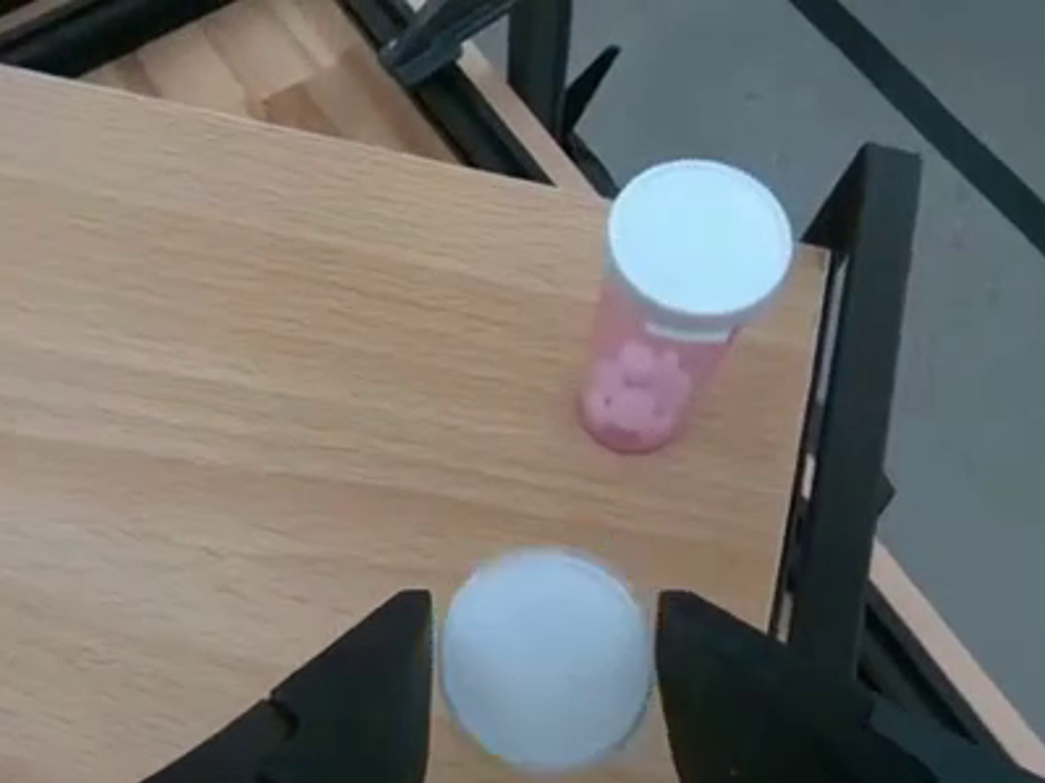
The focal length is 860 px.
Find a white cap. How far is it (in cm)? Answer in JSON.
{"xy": [546, 645], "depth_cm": 9.6}
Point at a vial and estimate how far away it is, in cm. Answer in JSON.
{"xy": [697, 221], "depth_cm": 12.2}
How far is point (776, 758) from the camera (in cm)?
7.3
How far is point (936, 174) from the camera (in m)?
1.344
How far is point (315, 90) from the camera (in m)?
0.390
